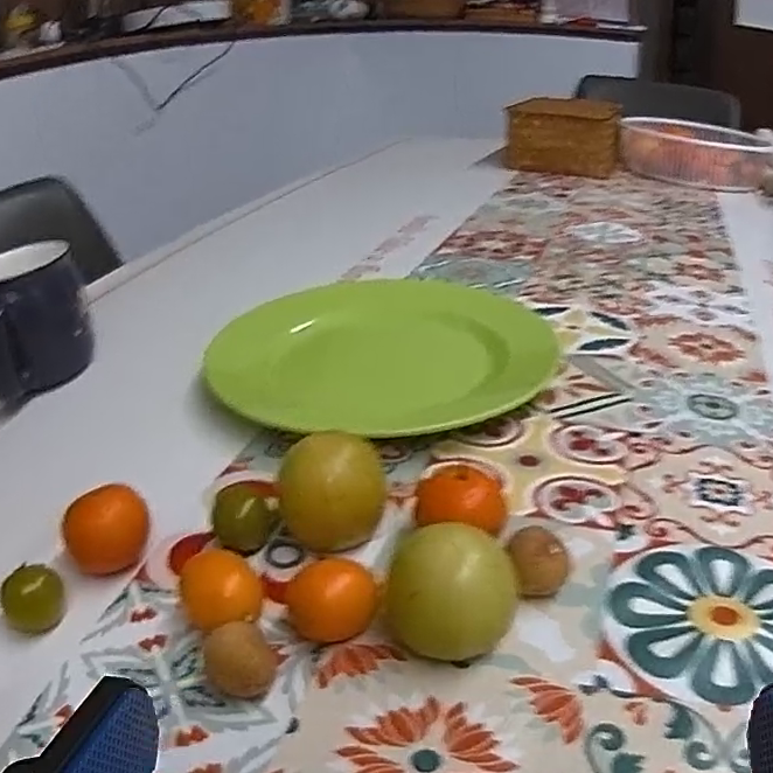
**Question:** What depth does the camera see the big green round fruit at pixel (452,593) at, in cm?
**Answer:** 24.4 cm.

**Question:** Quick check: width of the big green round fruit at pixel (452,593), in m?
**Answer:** 0.047 m.

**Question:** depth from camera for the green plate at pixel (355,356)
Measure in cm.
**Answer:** 46.2 cm.

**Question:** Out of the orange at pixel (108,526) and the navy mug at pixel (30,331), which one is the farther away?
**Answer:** The navy mug.

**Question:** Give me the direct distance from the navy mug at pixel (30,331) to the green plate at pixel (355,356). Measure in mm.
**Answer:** 221 mm.

